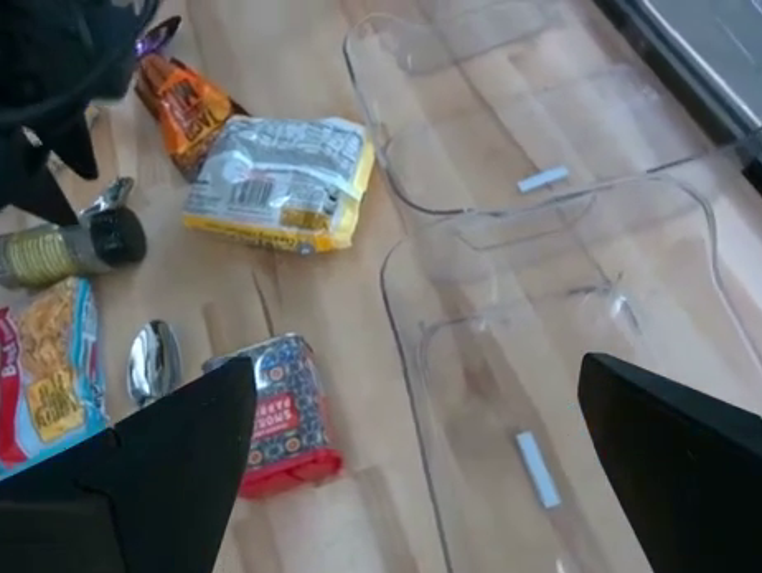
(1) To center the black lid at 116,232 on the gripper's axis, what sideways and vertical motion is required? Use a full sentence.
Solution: To center the black lid at 116,232 on the tool axis, the gripper moves 20.6 centimetres to the left and 4.0 centimetres down.
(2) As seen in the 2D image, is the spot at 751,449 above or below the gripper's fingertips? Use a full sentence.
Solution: In the 2D image, the spot at 751,449 is below the gripper's fingertips.
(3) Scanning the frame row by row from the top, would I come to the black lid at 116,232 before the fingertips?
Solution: Yes.
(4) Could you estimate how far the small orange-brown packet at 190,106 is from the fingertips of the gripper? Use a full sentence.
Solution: The small orange-brown packet at 190,106 is located 43.7 centimetres from the end effector's fingertips.
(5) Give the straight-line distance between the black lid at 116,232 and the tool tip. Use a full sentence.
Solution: From the end effector fingertips to the black lid at 116,232 it is 35.7 centimetres.
